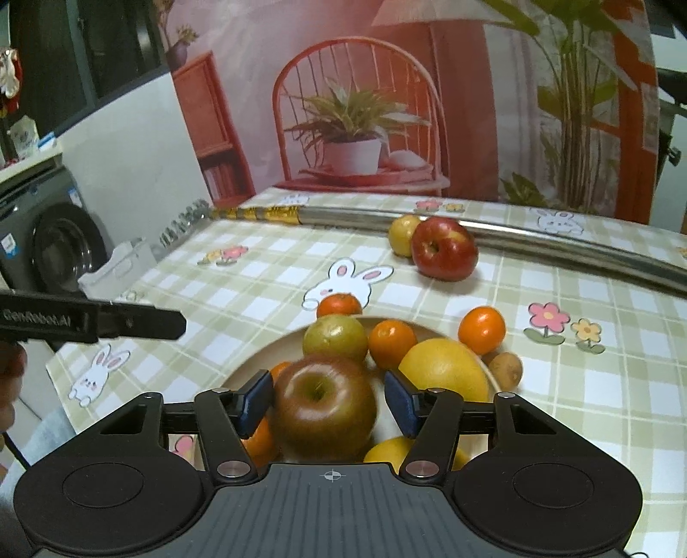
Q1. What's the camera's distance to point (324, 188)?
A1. Roughly 82.1 cm.

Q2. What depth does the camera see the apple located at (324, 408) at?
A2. About 12.5 cm.

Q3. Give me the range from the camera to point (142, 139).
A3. Roughly 116.7 cm from the viewpoint.

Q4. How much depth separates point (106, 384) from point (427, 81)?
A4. Roughly 23.2 cm farther from the camera.

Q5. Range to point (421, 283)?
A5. About 33.1 cm.

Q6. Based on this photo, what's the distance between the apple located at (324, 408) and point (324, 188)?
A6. Straight line: 77.5 cm.

